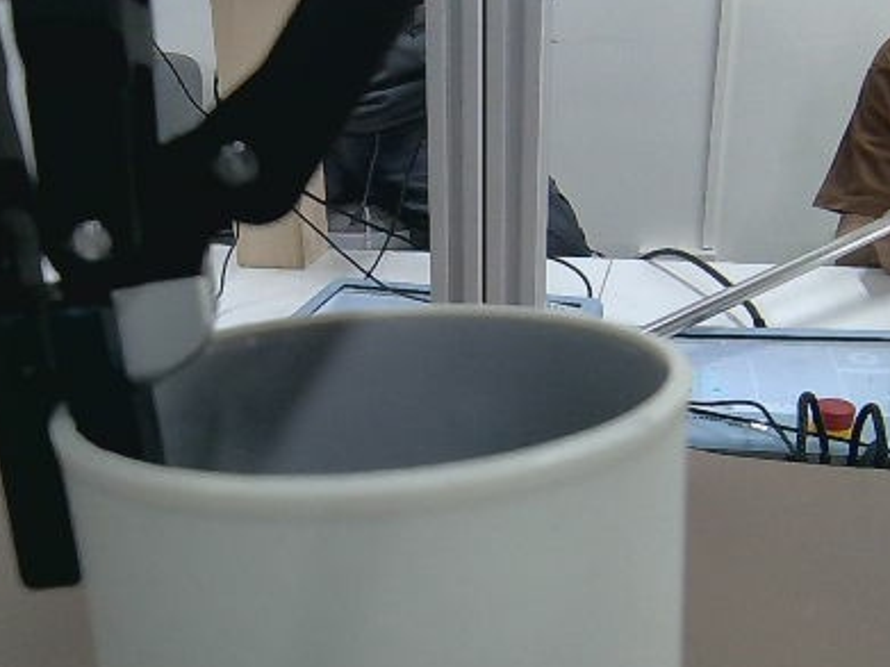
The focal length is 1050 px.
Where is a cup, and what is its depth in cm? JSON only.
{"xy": [390, 640], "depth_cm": 11.8}
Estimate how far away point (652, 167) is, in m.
2.412
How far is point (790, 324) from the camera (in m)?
1.055
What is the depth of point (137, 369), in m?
0.148
